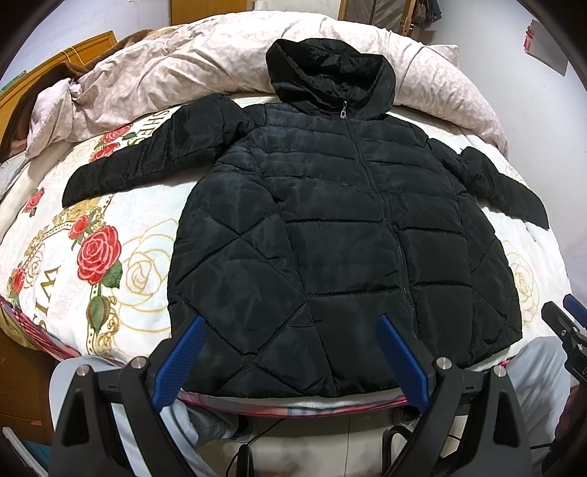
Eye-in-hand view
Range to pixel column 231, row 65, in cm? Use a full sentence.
Relative to the camera, pixel column 231, row 65 sits at a depth of 41.2 cm.
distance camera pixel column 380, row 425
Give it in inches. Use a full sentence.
Pixel column 380, row 425 appears at a camera distance of 17.5 in.
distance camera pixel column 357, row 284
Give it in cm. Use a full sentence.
Looking through the camera, pixel column 357, row 284 is about 21.6 cm away.
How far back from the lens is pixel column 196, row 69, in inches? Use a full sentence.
From the viewpoint of this photo, pixel column 196, row 69 is 15.9 in away.
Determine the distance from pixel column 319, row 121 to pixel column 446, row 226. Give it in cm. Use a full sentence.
In the real scene, pixel column 319, row 121 and pixel column 446, row 226 are separated by 29.1 cm, point to point.
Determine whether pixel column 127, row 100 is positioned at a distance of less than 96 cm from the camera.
Yes
